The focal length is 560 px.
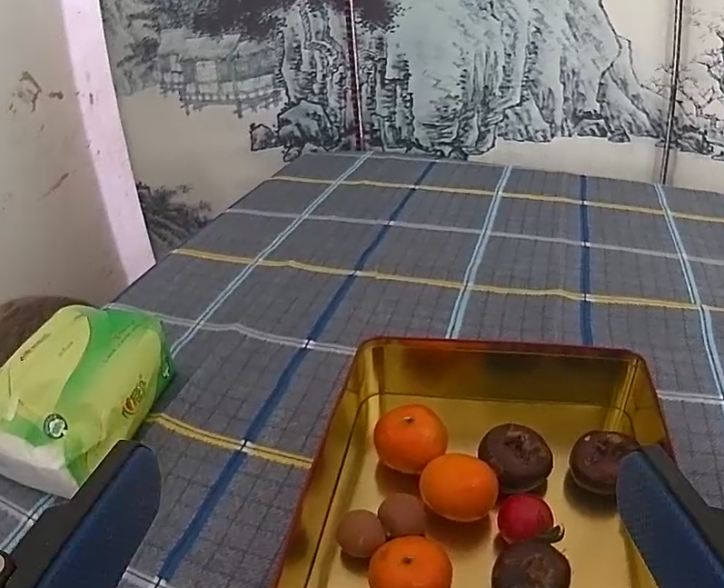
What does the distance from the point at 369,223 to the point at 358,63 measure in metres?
0.358

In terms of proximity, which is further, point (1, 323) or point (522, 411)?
point (1, 323)

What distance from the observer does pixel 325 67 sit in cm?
84.3

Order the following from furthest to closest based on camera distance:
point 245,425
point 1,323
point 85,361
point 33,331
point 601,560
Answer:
point 33,331, point 1,323, point 245,425, point 85,361, point 601,560

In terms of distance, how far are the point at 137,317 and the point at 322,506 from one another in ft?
0.645

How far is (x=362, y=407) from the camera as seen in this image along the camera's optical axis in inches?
13.69

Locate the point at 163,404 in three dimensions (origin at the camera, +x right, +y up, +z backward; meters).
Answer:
(-0.142, -0.079, -0.375)

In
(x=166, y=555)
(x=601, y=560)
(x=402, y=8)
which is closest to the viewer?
(x=601, y=560)

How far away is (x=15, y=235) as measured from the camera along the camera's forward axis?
0.903m

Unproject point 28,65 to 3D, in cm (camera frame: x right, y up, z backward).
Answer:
(-62.7, 41.9, -84.4)

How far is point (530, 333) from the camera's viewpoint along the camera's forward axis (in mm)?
418

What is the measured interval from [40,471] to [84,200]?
90.9cm

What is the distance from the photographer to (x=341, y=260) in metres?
0.538

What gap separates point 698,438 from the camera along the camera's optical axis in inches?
11.99

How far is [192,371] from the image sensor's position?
40.6 cm

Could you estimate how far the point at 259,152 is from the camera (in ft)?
3.149

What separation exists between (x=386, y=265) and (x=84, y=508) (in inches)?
18.01

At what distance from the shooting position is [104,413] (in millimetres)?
311

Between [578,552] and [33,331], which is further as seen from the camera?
[33,331]

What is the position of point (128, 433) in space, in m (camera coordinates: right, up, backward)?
(-0.151, -0.089, -0.330)

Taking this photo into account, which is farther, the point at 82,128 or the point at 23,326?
the point at 82,128

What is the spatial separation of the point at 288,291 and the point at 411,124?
47.1 cm

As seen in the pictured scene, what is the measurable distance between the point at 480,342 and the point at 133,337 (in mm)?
228
